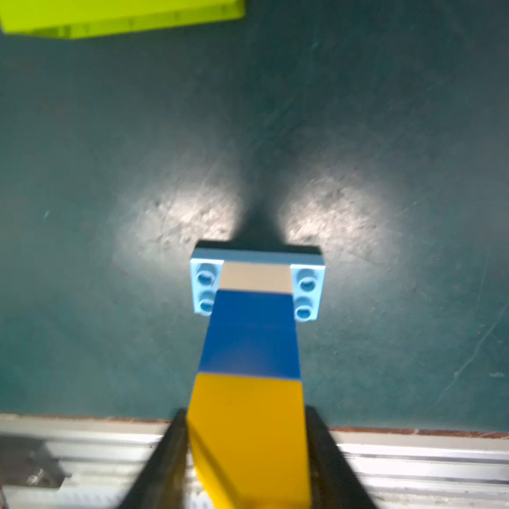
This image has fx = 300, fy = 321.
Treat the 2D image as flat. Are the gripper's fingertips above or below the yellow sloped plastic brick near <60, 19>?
Below.
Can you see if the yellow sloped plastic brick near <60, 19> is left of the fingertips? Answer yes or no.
Yes.
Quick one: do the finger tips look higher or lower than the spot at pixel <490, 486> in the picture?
Higher.
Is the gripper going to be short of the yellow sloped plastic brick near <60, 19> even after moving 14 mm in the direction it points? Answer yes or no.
Yes.
